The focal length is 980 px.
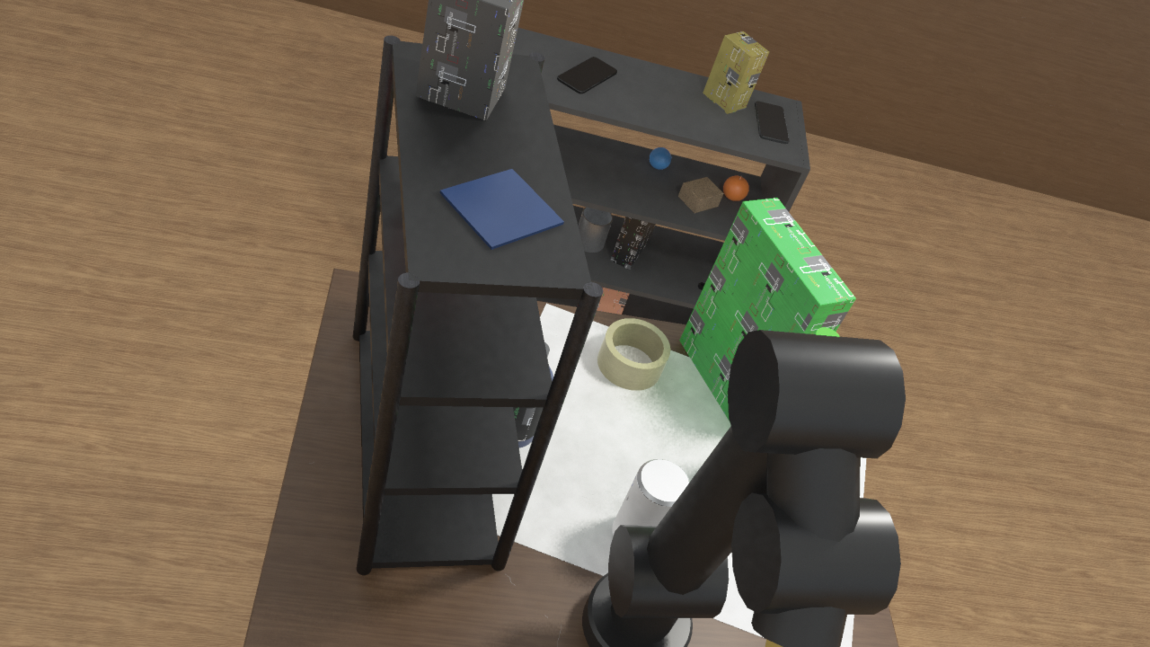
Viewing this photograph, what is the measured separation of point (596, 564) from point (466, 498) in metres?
0.177

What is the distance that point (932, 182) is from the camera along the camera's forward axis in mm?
3783

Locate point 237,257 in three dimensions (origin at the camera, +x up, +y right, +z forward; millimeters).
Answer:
(181, -923, 2686)

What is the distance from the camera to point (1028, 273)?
3514 mm

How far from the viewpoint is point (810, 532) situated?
2.499 feet

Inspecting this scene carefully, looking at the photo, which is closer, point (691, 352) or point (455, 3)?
point (455, 3)

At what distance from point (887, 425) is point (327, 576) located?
663 millimetres

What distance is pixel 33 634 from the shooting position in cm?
189.4

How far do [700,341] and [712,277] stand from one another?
105 millimetres

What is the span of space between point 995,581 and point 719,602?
1.809 metres

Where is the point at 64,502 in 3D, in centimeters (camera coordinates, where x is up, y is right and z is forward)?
(-38.2, -108.8, 209.1)

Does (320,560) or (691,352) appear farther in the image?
(691,352)

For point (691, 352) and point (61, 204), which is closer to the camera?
point (691, 352)

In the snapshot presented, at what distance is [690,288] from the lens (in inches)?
103.61

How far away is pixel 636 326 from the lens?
56.22 inches

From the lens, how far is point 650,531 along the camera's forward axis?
1.033 meters

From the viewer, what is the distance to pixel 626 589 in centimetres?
101.5
